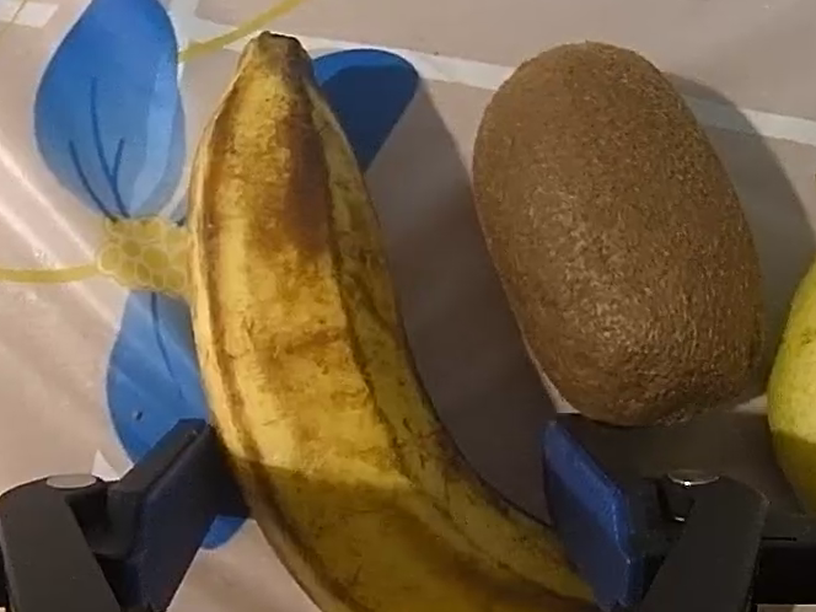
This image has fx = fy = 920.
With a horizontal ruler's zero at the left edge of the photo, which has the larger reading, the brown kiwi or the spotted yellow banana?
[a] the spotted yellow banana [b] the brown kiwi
[b]
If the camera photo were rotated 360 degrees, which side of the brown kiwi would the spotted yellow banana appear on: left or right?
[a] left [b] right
[a]
